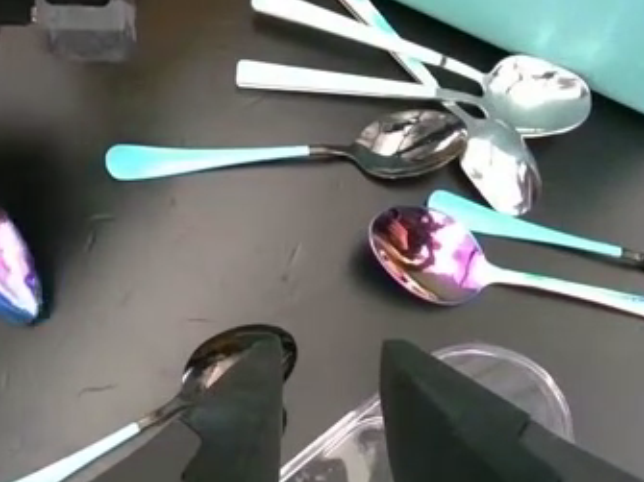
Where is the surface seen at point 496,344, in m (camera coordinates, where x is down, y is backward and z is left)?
(0.048, -0.294, -0.080)

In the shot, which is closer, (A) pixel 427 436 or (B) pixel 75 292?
(A) pixel 427 436

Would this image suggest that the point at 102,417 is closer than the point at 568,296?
Yes

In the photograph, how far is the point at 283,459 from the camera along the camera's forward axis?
0.261m

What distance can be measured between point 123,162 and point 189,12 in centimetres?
9.1

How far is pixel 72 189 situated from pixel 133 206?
0.030m

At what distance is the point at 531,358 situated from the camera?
294 millimetres

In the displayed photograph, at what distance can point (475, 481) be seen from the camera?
68mm

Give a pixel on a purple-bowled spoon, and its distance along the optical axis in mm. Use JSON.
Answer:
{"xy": [431, 258], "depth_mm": 272}

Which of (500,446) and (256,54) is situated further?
(256,54)

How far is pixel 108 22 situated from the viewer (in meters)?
0.210

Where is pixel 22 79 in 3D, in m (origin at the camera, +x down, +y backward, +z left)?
(-0.079, -0.295, 0.147)

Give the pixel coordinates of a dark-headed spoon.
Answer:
(208, 367)

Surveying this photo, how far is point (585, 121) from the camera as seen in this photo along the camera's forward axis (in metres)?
0.340

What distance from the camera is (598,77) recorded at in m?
0.326

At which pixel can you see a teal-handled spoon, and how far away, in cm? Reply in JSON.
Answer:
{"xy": [275, 154], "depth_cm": 29.9}

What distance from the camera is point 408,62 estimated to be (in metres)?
0.324

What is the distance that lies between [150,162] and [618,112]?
0.807 ft

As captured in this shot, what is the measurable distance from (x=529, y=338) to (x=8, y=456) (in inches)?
9.25

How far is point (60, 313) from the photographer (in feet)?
0.867
